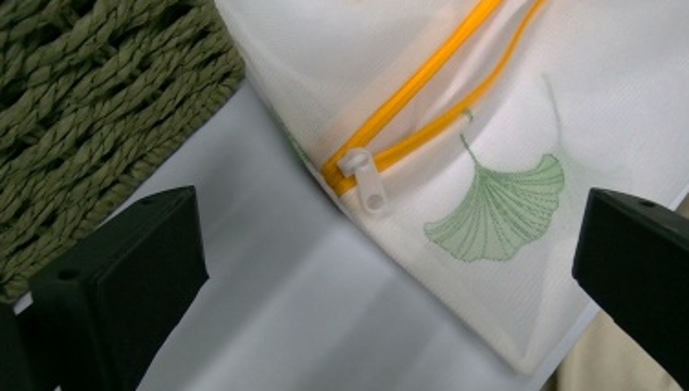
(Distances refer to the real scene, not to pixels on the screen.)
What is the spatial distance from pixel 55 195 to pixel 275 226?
64mm

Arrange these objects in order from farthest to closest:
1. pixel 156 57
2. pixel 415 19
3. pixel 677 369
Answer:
pixel 415 19 > pixel 156 57 > pixel 677 369

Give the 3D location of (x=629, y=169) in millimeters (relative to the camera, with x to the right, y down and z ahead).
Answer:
(110, -10, 149)

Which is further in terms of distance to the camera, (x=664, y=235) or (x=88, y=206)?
(x=88, y=206)

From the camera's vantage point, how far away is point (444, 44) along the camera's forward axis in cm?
15.7

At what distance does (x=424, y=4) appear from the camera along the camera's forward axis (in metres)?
0.161

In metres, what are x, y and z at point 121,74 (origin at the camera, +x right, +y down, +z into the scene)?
(-0.056, -0.030, 0.102)

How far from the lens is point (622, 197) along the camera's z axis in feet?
0.266

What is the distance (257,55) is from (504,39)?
98 mm

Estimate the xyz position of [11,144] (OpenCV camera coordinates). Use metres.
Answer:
(-0.076, -0.012, 0.094)

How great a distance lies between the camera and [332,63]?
0.506ft

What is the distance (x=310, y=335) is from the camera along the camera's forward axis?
0.134 m

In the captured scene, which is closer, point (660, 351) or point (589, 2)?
point (660, 351)

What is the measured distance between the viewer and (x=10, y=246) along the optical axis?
11.4 centimetres

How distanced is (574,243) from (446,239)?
0.158 ft

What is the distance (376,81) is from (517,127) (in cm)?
5.7

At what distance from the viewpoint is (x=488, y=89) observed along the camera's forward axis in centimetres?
15.4

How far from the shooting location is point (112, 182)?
0.427 ft

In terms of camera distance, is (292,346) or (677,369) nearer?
(677,369)

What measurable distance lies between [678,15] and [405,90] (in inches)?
4.84

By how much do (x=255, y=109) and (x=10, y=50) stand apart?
76 mm

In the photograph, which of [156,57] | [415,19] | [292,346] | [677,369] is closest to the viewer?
[677,369]

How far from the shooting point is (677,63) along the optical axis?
0.520 feet
